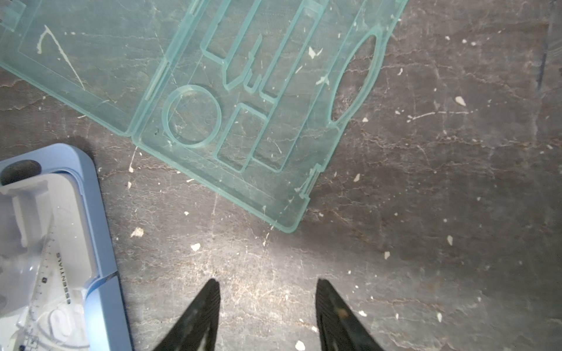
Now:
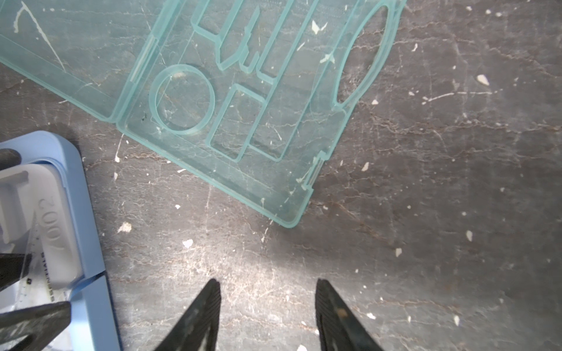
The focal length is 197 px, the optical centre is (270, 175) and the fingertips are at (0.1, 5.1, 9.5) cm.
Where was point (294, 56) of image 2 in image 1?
[292, 77]
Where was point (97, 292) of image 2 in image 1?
[111, 291]
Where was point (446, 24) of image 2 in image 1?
[427, 51]
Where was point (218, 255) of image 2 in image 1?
[223, 258]
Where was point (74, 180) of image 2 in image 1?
[90, 189]
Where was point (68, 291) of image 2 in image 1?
[83, 290]
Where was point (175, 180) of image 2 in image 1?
[184, 189]
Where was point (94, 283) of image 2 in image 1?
[107, 282]
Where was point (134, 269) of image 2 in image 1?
[145, 271]
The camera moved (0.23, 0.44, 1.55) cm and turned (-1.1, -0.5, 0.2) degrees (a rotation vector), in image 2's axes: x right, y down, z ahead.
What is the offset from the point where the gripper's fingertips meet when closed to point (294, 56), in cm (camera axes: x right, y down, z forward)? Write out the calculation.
Same point in image 1: (292, 77)
Lens distortion: small
With the camera's turn undone = (292, 77) rotated by (1.1, 0.5, -0.2) degrees = (294, 72)
Shift in y = 72 − 56 = 16 px
Pixels from centre = 72 − 175 = -103 px
Depth = (focal length × move down − pixels from centre × move ahead) ÷ shift = (197 × 0.44 − (-103) × 1.55) ÷ 16 = (86.68 − (-159.65)) ÷ 16 = 246.33 ÷ 16 = 15.4 cm
Right of the camera ≈ 1.8 cm
Down from the camera ≈ -8.8 cm
Offset = (right, down, depth) − fingertips = (1.8, -8.8, 15.4) − (0.1, 5.1, 9.5) = (1.7, -13.9, 5.9) cm
Between the fingers? no
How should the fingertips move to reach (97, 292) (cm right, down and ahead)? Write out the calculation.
Same point in image 1: (111, 291)
Lens distortion: small
With the camera's turn undone = (111, 291) rotated by (1.1, 0.5, -0.2) degrees = (116, 286)
Shift in x = 116 − 97 = 19 px
Pixels from centre = 116 − 270 = -154 px
Depth = (focal length × move right − pixels from centre × move ahead) ÷ shift = (197 × 0.23 − (-154) × 1.55) ÷ 19 = (45.31 − (-238.7)) ÷ 19 = 284.01 ÷ 19 = 14.9 cm
Right of the camera ≈ -13.1 cm
Down from the camera ≈ 8.3 cm
Offset = (right, down, depth) − fingertips = (-13.1, 8.3, 14.9) − (0.1, 5.1, 9.5) = (-13.2, 3.2, 5.4) cm
Between the fingers? no
